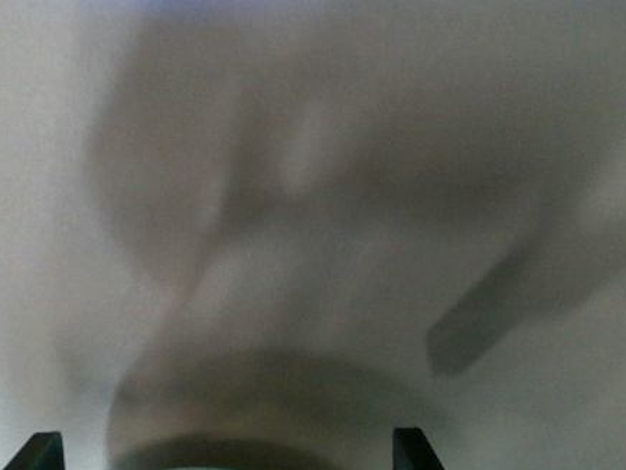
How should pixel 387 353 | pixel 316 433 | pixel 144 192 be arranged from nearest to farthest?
pixel 144 192
pixel 387 353
pixel 316 433

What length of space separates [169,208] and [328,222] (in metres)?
0.041

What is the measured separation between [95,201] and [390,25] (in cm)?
8.4

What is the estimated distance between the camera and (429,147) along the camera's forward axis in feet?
0.425

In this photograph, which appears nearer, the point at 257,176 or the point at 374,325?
the point at 257,176

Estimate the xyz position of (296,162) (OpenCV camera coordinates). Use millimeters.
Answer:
(-4, -17, 133)

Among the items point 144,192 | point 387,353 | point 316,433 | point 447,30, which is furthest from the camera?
point 316,433

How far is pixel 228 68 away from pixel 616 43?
0.079 meters

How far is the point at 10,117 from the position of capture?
0.130 metres

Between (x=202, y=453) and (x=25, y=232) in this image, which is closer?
(x=25, y=232)

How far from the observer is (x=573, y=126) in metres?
0.125

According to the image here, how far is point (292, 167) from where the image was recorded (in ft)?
0.439

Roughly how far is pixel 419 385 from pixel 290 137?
0.285 ft

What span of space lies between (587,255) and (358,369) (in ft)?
0.227

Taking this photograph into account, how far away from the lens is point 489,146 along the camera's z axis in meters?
0.128

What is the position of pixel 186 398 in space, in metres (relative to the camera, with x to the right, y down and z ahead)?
(-0.041, 0.054, 0.180)

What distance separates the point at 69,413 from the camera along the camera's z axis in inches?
7.42

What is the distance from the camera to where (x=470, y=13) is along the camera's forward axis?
0.114 meters

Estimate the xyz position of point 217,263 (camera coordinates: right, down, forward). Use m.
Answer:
(-0.026, 0.008, 0.150)

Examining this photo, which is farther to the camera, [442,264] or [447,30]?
[442,264]

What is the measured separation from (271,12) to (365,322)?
0.086 meters

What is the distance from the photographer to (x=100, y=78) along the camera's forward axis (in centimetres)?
12.4

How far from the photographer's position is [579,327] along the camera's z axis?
0.155 meters
